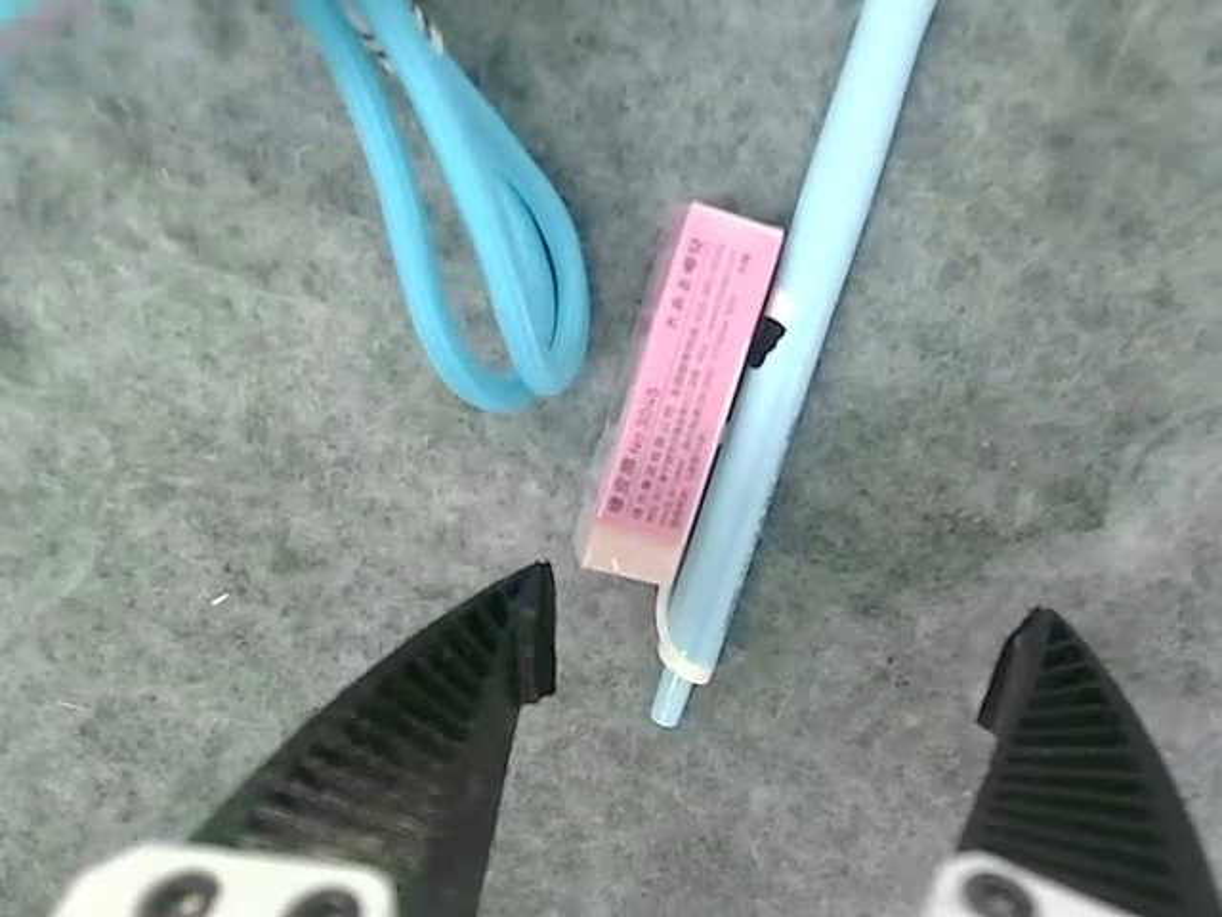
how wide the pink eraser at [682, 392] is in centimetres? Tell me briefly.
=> About 1.6 cm across.
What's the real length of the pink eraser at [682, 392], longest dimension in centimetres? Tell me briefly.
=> It's about 5.9 cm long.
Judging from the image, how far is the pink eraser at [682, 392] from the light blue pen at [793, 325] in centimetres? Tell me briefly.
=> ~2.1 cm
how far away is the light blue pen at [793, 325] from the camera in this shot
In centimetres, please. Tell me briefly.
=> Somewhere near 13.8 cm.
